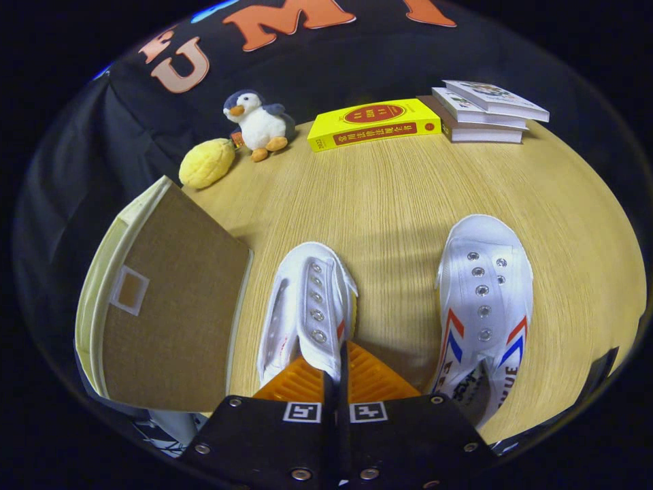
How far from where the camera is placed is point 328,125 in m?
0.421

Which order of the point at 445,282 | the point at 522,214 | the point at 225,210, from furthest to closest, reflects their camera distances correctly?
the point at 225,210 → the point at 522,214 → the point at 445,282

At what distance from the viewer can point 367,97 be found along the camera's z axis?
52.7 cm

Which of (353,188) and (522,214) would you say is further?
(353,188)

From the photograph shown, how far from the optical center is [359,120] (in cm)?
39.4

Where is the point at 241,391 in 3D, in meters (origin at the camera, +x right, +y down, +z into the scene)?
(-0.101, 0.190, 0.188)

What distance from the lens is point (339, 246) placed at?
0.864ft

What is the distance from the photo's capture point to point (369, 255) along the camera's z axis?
0.788 ft

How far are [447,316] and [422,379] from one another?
0.251 feet

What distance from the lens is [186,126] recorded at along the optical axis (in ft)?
2.378

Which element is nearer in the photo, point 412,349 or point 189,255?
point 412,349

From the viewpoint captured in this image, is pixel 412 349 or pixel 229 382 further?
pixel 229 382

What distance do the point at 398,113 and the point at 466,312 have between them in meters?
0.450

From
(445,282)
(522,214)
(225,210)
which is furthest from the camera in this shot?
(225,210)

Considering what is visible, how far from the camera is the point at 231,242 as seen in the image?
0.271 metres

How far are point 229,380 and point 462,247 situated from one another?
0.295 m

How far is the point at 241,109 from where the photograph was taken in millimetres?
407

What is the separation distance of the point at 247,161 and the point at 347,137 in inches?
11.60

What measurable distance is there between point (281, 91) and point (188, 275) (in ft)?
2.323

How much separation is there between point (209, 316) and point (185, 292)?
4.5 centimetres

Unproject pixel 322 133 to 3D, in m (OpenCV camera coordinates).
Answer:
(-0.011, -0.257, 0.398)

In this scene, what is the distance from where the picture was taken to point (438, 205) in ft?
0.807

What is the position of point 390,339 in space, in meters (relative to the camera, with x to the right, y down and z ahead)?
(0.057, 0.097, 0.176)
